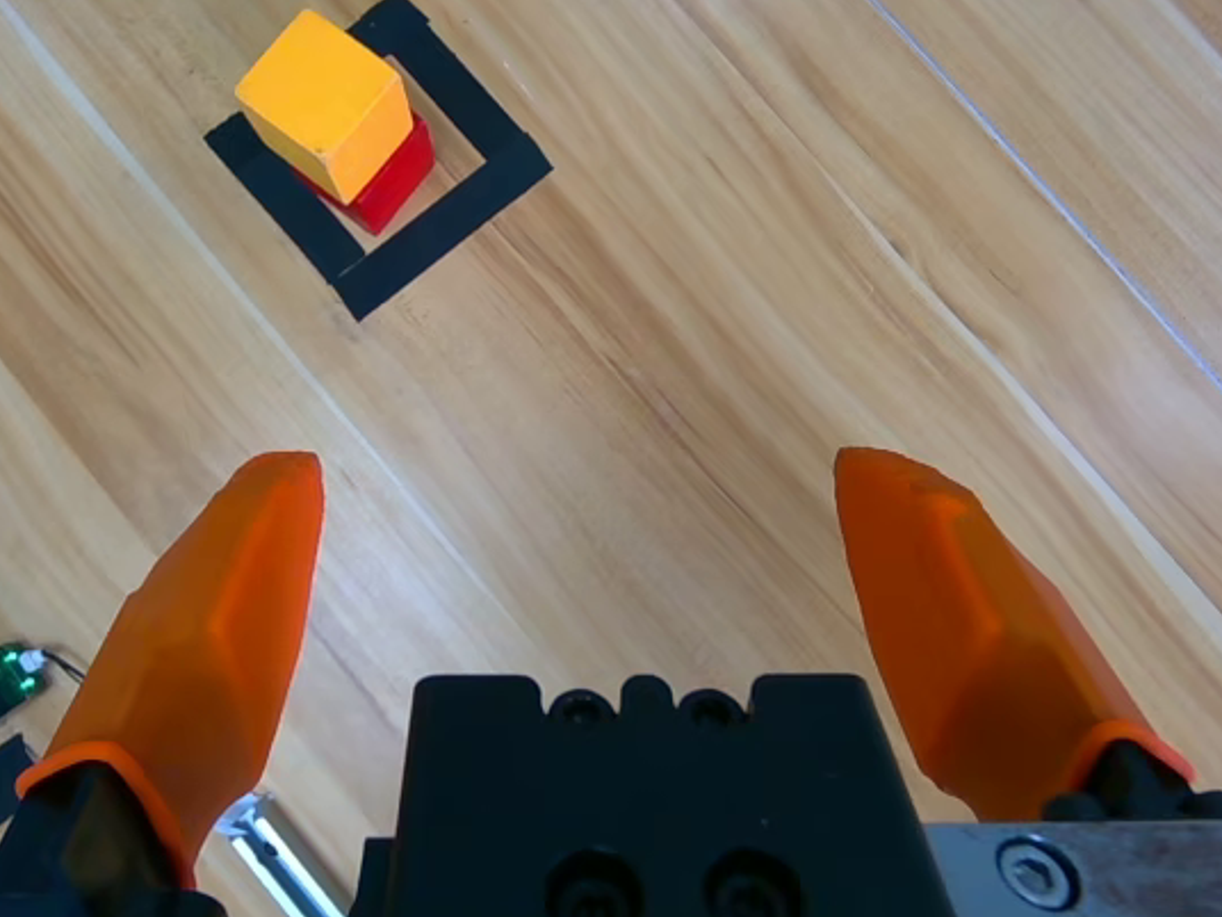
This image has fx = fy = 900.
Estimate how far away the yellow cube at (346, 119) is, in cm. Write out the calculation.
Actual size ≈ 5.2 cm
Opposite edges: (266, 54), (391, 156)
Size in the image = √((391 - 266)² + (156 - 54)²) = 161 px
Depth = focal length · actual size / size in the image = 900 · 5.2 / 161 = 29.1 cm
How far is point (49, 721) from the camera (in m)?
0.34
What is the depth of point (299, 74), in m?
0.29
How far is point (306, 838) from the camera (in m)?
0.34
